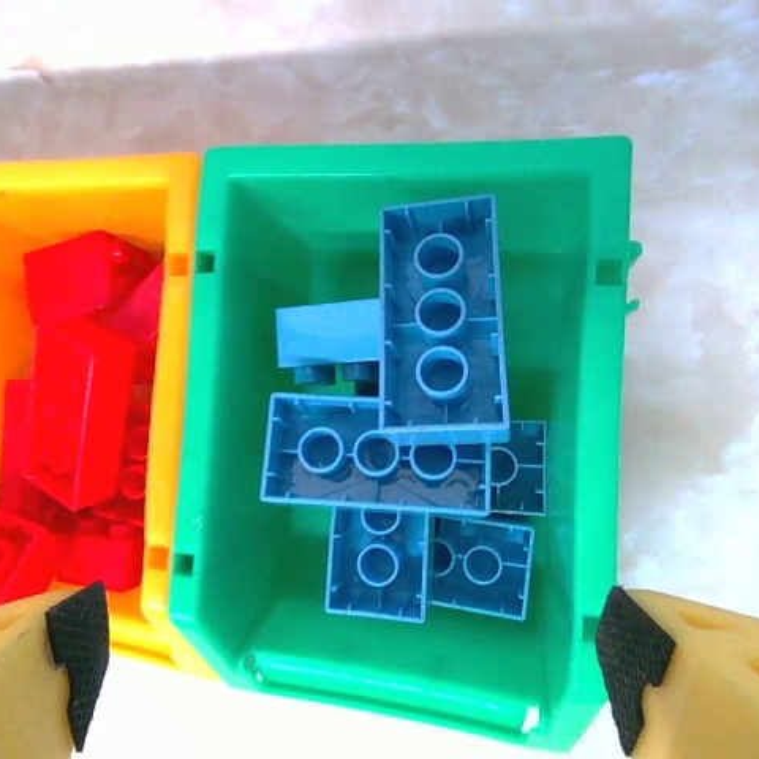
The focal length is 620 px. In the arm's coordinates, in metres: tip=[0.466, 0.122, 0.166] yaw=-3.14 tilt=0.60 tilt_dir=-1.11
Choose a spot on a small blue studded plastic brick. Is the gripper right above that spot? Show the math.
Small blue studded plastic brick: pixel (331, 457)
Spot straight below the gripper: (453, 516)
Gap right in the image ~ -0.030 m
Gap up in the image ~ 0.021 m
Image right, in the arm's axes = (cos(yaw), sin(yaw)) = (cos(-3.14), sin(-3.14)) = (-1.000, -0.002)
Image up, in the arm's axes = (-sin(yaw), cos(yaw)) = (0.002, -1.000)
Move = gap right * image right + gap up * image up = -0.030 * (-1.000, -0.002) + 0.021 * (0.002, -1.000) = (0.030, -0.021) m
New position = tip + move = (0.466, 0.122) + (0.030, -0.021) = (0.496, 0.101) m
Length of the move = sqrt(0.030**2 + (-0.021)**2) = 0.037 m
Lined up (within 0.02 m)? 0.037 >= 0.02, so no
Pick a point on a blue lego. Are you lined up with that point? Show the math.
Blue lego: pixel (380, 573)
Spot straight below the gripper: (453, 516)
Gap right in the image ~ -0.021 m
Gap up in the image ~ -0.017 m
Image right, in the arm's axes = (cos(yaw), sin(yaw)) = (cos(-3.14), sin(-3.14)) = (-1.000, -0.002)
Image up, in the arm's axes = (-sin(yaw), cos(yaw)) = (0.002, -1.000)
Move = gap right * image right + gap up * image up = -0.021 * (-1.000, -0.002) + (-0.017) * (0.002, -1.000) = (0.021, 0.017) m
New position = tip + move = (0.466, 0.122) + (0.021, 0.017) = (0.487, 0.139) m
Length of the move = sqrt(0.021**2 + 0.017**2) = 0.027 m
Lined up (within 0.02 m)? 0.027 >= 0.02, so no
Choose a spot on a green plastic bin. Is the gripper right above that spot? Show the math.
Green plastic bin: pixel (288, 214)
Spot straight below the gripper: (453, 516)
Gap right in the image ~ -0.050 m
Gap up in the image ~ 0.103 m
Image right, in the arm's axes = (cos(yaw), sin(yaw)) = (cos(-3.14), sin(-3.14)) = (-1.000, -0.002)
Image up, in the arm's axes = (-sin(yaw), cos(yaw)) = (0.002, -1.000)
Move = gap right * image right + gap up * image up = -0.050 * (-1.000, -0.002) + 0.103 * (0.002, -1.000) = (0.050, -0.103) m
New position = tip + move = (0.466, 0.122) + (0.050, -0.103) = (0.516, 0.019) m
Length of the move = sqrt(0.050**2 + (-0.103)**2) = 0.114 m
Lined up (within 0.02 m)? 0.114 >= 0.02, so no
